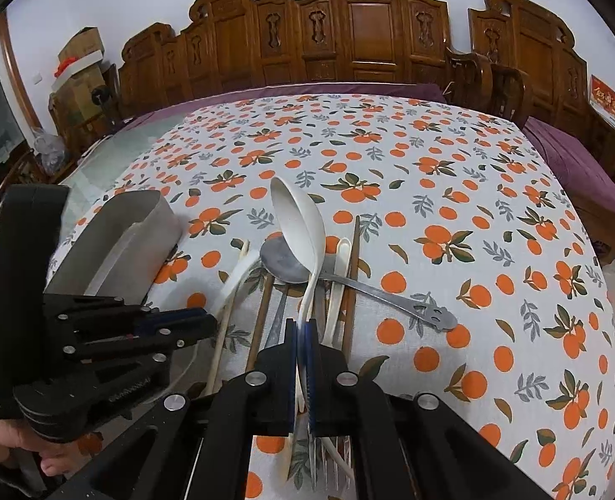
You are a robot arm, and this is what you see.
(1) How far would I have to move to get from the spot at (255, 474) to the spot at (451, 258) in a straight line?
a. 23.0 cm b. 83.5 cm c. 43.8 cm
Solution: a
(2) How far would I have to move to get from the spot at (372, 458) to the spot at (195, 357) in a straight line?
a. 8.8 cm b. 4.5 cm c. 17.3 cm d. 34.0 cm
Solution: c
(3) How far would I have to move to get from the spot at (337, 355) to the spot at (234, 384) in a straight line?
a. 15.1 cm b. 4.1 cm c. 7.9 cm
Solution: b
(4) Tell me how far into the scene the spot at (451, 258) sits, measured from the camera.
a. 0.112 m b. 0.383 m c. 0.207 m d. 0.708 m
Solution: c
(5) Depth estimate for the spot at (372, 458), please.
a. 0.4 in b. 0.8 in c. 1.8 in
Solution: c
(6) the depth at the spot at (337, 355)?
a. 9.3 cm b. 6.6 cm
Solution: a
